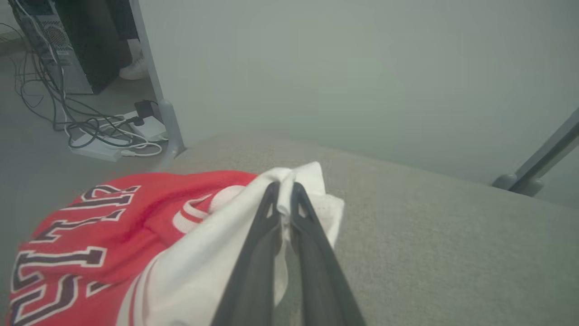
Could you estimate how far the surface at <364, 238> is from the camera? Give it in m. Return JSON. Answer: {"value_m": 0.223}
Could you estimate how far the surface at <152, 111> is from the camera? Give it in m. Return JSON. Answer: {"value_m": 0.995}
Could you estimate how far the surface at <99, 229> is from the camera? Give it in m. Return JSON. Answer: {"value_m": 0.154}
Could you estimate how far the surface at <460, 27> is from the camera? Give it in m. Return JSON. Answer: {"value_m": 0.385}
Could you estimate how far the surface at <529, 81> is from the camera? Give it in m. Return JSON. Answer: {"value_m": 0.409}
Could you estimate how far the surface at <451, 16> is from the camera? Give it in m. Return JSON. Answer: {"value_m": 0.378}
